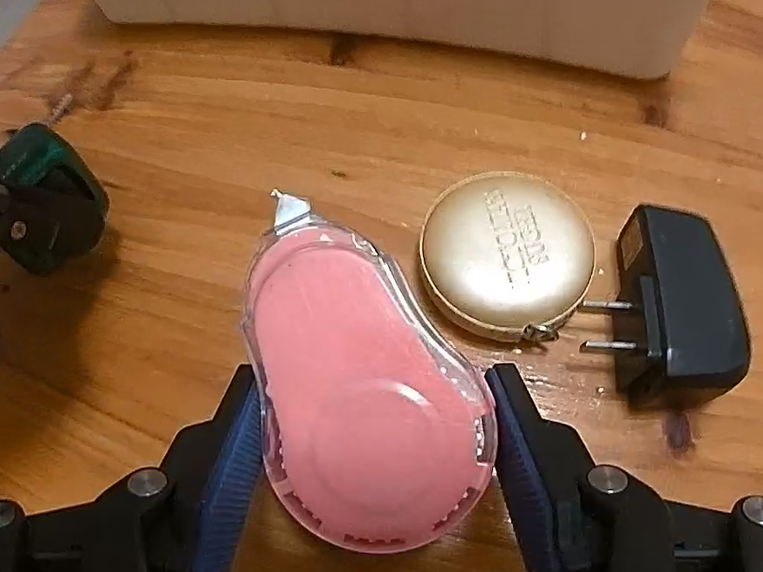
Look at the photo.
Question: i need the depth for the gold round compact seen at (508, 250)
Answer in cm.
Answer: approx. 14.3 centimetres

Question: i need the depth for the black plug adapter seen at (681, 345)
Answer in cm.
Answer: approx. 11.7 centimetres

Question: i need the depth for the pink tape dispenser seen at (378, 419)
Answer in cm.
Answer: approx. 9.8 centimetres

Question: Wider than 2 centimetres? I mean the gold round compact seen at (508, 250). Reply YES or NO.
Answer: YES

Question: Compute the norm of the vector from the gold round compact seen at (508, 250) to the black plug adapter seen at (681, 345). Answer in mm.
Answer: approx. 54 millimetres

